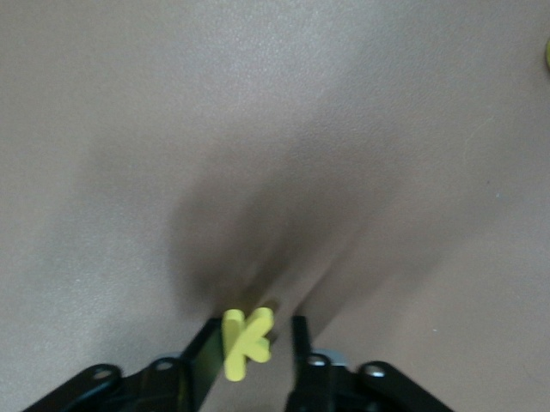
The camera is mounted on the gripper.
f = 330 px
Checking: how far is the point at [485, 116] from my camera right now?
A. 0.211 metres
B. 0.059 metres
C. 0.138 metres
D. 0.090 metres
C

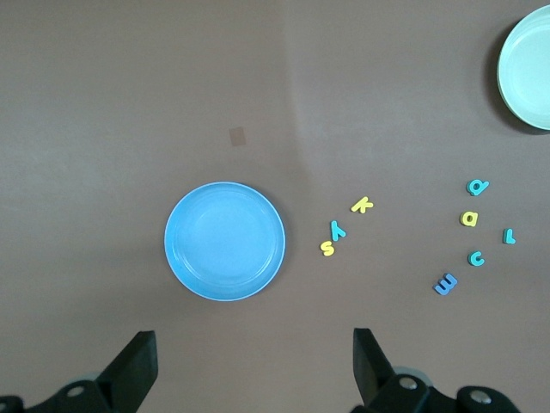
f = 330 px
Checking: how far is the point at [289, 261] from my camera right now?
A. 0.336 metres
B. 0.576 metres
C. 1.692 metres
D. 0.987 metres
B

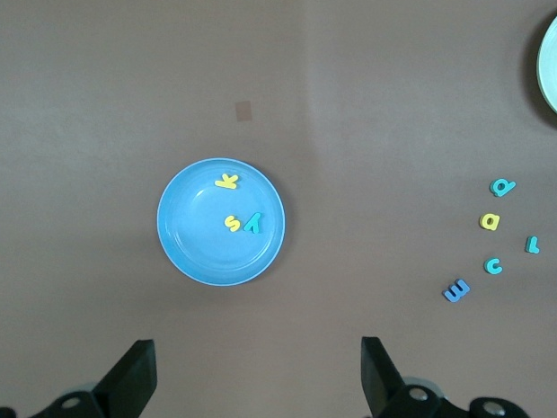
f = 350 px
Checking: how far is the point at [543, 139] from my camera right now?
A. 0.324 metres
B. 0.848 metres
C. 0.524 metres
C

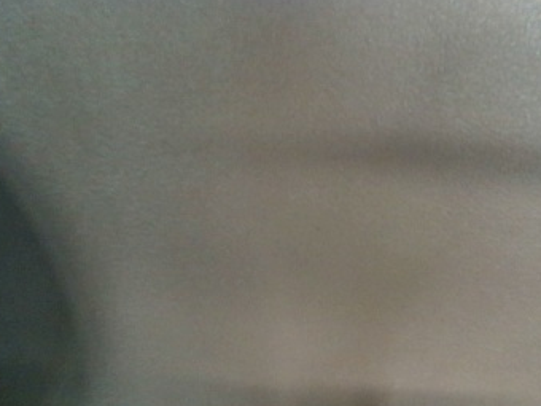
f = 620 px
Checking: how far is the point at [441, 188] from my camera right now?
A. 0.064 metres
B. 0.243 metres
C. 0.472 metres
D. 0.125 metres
D

